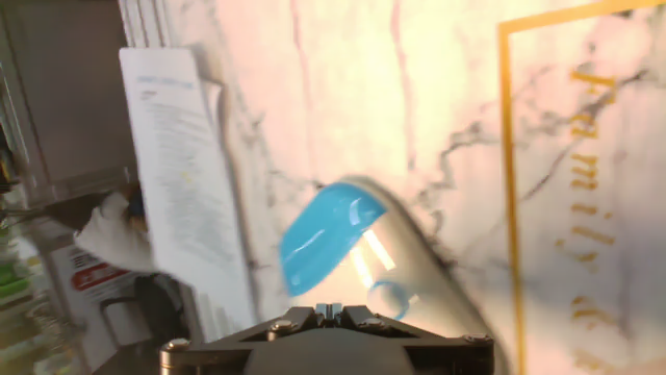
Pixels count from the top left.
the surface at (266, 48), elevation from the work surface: 0 cm
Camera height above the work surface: 22 cm
